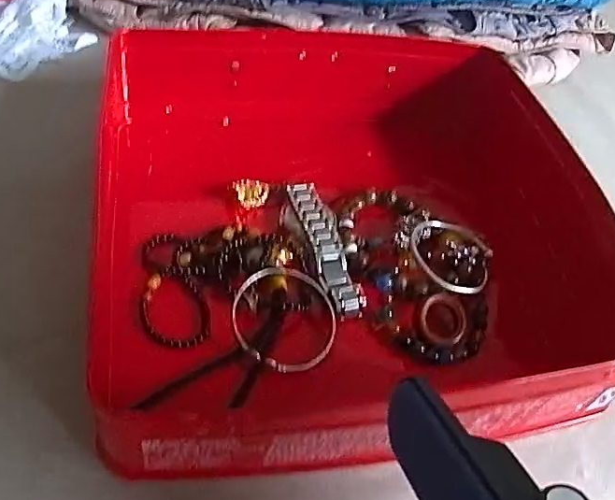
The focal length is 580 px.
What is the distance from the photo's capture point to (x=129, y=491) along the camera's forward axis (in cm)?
20.4

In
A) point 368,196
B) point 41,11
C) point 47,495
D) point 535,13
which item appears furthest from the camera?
point 535,13

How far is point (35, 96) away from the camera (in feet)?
1.134

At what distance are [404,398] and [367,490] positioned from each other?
5.16 inches

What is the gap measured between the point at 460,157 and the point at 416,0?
0.139m

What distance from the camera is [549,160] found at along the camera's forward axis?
12.38 inches

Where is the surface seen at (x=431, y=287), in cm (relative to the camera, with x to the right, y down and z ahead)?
(6.4, 1.9, 29.1)

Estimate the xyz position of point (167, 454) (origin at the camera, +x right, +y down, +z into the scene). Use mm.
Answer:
(-45, 71, 185)

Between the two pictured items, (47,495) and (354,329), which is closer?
(47,495)

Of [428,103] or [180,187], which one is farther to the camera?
[428,103]

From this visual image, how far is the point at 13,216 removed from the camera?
0.909ft

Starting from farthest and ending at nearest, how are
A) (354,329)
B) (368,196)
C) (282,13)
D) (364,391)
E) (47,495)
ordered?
(282,13) > (368,196) > (354,329) > (364,391) > (47,495)

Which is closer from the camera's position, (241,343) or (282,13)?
(241,343)

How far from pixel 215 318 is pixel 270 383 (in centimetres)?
4.1

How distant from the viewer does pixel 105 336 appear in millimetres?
190

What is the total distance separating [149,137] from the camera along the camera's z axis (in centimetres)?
33.8

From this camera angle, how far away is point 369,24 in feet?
1.406

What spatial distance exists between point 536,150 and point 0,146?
1.069 ft

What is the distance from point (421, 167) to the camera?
366mm

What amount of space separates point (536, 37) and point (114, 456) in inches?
19.05

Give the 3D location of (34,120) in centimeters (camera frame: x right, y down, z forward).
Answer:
(-17.2, -8.4, 33.0)

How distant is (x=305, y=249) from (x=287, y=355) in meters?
0.060

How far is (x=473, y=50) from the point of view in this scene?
0.357 meters
